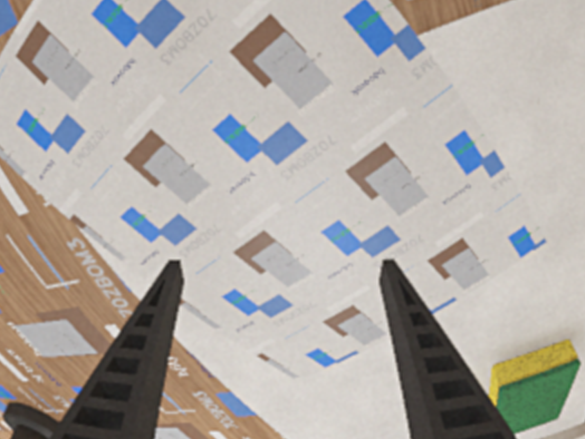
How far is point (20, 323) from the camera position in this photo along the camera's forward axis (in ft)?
0.99

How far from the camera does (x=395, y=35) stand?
166 mm

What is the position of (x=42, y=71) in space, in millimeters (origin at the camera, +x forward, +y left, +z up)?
(175, 126, 71)

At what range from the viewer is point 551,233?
0.23m

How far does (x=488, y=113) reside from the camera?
0.610 ft

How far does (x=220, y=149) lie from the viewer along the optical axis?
20.1cm

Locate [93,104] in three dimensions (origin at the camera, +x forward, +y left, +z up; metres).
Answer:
(0.186, 0.099, 0.055)

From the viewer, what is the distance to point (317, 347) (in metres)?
0.29

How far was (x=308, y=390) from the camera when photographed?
0.33m

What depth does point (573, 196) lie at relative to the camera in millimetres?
214
